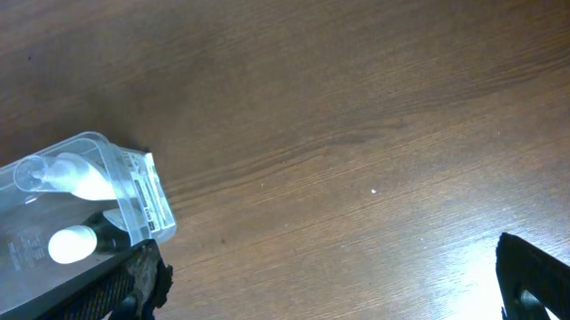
The Euclidean distance from the gripper fingertips to the white cap near (x=74, y=240) is 291 millimeters.
